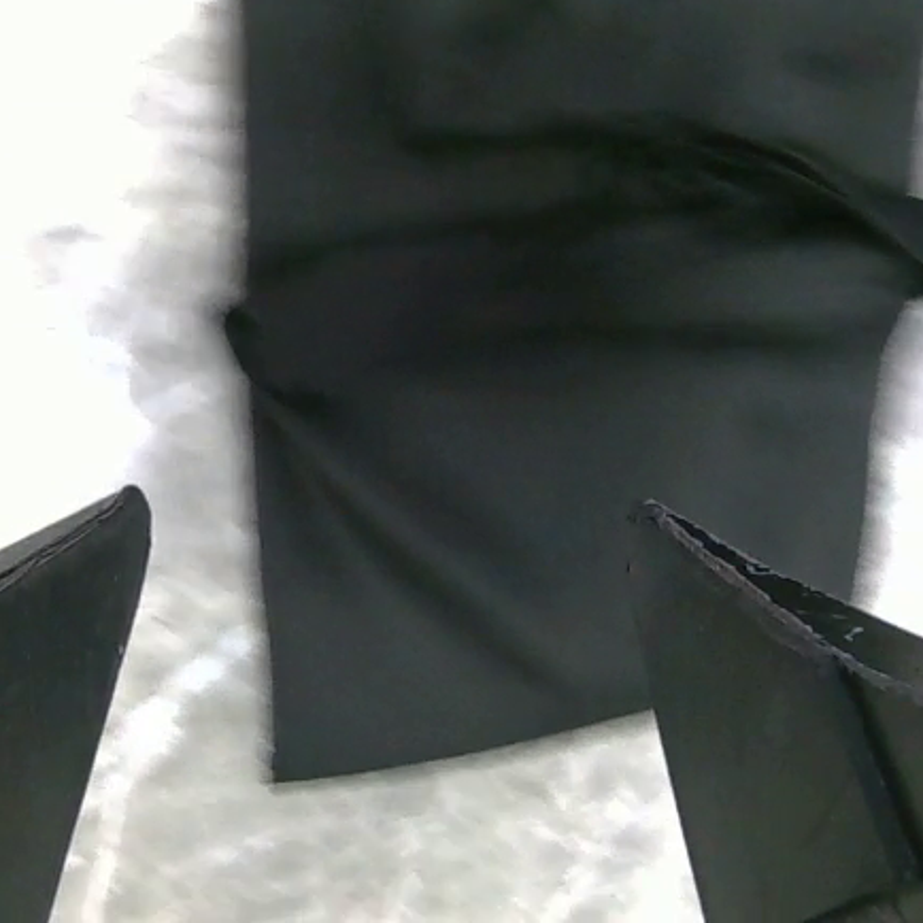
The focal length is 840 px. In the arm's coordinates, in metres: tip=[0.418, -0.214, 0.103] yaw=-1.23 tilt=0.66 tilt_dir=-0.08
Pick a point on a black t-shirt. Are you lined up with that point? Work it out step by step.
Black t-shirt: at (592, 286)
Going straight down, the gripper lands at: (305, 395)
Gap right in the picture ≈ 0.083 m
Gap up in the picture ≈ 0.028 m
Picture right, in the arm's axes = (cos(yaw), sin(yaw)) = (cos(-1.23), sin(-1.23)) = (0.334, -0.942)
Picture up, in the arm's axes = (-sin(yaw), cos(yaw)) = (0.942, 0.334)
Move = gap right * picture right + gap up * picture up = 0.083 * (0.334, -0.942) + 0.028 * (0.942, 0.334) = (0.054, -0.069) m
Goal = tip + move = (0.418, -0.214) + (0.054, -0.069) = (0.472, -0.283) m
Distance to move = sqrt(0.054^2 + (-0.069)^2) = 0.088 m
Lined up (within 0.02 m)? 0.088 >= 0.02, so no
